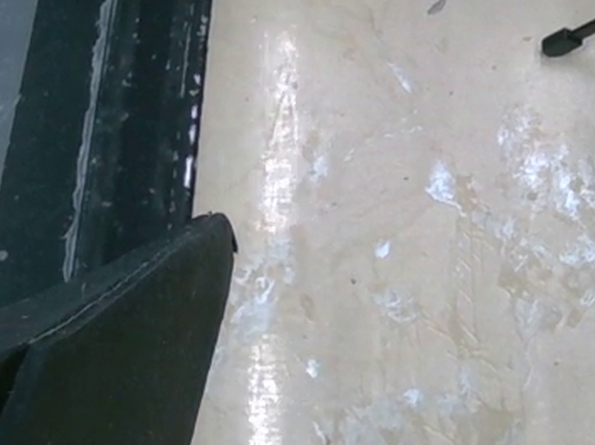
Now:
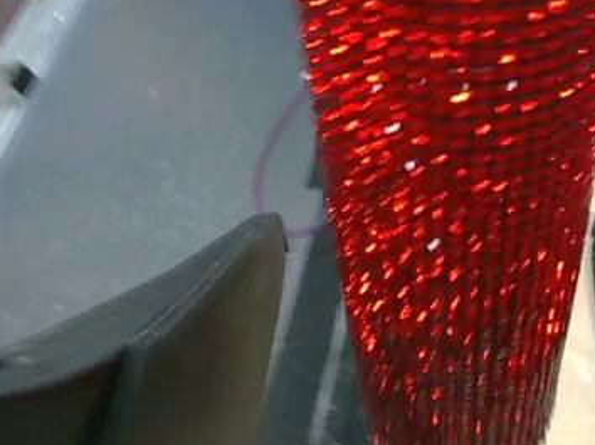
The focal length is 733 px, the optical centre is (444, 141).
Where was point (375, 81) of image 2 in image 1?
moved
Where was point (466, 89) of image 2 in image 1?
moved
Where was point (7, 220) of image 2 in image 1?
out of view
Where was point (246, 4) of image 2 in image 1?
out of view
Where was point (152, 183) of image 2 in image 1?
out of view
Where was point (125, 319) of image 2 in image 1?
on the gripper
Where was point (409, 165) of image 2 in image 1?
moved
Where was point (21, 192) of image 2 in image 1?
out of view
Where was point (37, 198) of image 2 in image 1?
out of view
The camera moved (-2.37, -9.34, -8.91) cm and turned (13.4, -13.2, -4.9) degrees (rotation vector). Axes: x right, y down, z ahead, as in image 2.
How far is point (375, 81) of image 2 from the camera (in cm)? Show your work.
Same point in image 1: it moved, so can't triangulate
Depth ≈ 9.2 cm
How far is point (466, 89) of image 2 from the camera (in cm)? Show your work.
Same point in image 1: it moved, so can't triangulate
Depth ≈ 9.1 cm
